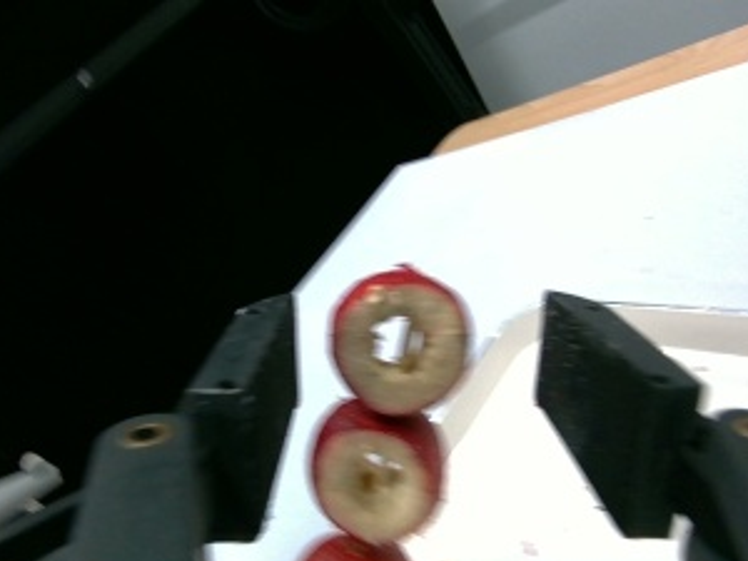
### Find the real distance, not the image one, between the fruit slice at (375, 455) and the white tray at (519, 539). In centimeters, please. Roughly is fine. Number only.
12

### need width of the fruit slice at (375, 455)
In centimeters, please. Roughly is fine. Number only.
3

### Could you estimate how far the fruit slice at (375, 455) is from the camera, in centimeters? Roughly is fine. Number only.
11

